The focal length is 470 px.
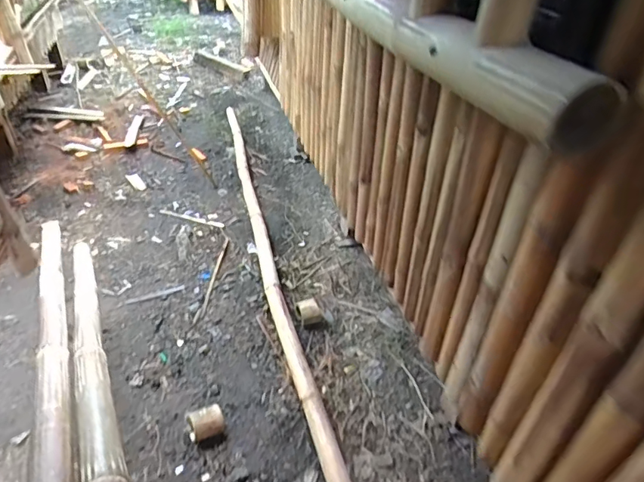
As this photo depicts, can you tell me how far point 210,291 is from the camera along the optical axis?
2033mm

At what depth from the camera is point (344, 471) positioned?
1.379 metres

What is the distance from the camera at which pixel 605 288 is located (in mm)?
484

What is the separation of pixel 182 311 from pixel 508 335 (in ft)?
4.964

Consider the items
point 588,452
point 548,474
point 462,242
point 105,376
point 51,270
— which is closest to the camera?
point 588,452

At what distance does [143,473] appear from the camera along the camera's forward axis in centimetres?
136.1

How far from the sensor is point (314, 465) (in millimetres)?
1446

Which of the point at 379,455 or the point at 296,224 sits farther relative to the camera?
the point at 296,224

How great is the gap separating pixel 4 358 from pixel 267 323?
0.966 metres

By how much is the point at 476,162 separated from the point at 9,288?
6.512 feet

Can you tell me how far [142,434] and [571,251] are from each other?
54.81 inches

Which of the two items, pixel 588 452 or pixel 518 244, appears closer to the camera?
pixel 588 452

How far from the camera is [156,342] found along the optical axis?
1764mm

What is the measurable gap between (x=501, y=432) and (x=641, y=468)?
229 mm

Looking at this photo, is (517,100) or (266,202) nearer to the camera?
(517,100)

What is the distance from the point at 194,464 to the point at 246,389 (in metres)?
0.306

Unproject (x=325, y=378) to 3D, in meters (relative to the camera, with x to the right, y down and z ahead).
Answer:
(0.010, 0.510, 1.725)

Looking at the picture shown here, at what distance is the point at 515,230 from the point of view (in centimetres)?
61.7

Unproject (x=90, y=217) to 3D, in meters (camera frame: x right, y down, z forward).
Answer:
(-1.220, -0.123, 2.441)

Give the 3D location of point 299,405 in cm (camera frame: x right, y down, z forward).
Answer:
(-7.8, 56.5, 159.4)

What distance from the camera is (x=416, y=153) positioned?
33.71 inches

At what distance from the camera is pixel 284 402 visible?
5.274 ft

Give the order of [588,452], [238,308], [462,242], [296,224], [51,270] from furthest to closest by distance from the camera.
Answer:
[296,224], [238,308], [51,270], [462,242], [588,452]
